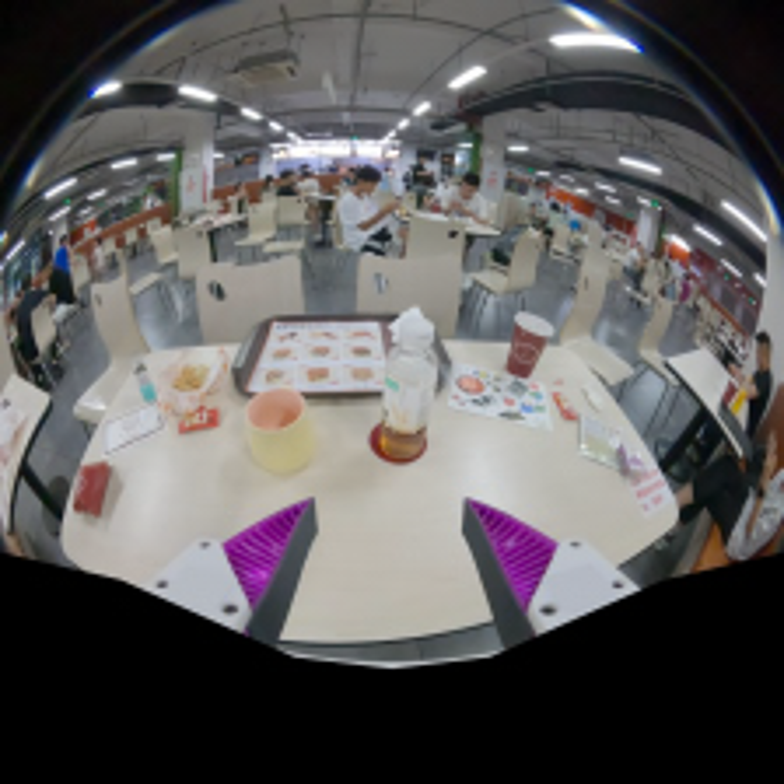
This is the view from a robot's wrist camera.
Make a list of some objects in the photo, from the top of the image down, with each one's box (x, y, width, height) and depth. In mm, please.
beige chair: [276, 196, 32, 38]; 3254 mm
beige chair: [234, 203, 42, 59]; 3001 mm
beige chair: [406, 214, 60, 45]; 1744 mm
beige chair: [150, 228, 28, 38]; 2419 mm
beige chair: [469, 234, 70, 95]; 1897 mm
beige chair: [196, 256, 108, 90]; 816 mm
beige chair: [357, 256, 105, 84]; 888 mm
beige chair: [560, 262, 74, 123]; 1482 mm
dark red paper cup: [508, 312, 45, 66]; 576 mm
clear plastic bottle: [382, 315, 56, 143]; 351 mm
brown serving tray: [231, 315, 221, 84]; 618 mm
sticker sheet: [248, 322, 137, 70]; 626 mm
bowl of fries: [158, 346, 70, 70]; 496 mm
sticker sheet: [448, 364, 105, 66]; 592 mm
small teal bottle: [136, 364, 22, 38]; 470 mm
yellow cup: [245, 388, 70, 84]; 449 mm
red sauce packet: [178, 406, 42, 28]; 463 mm

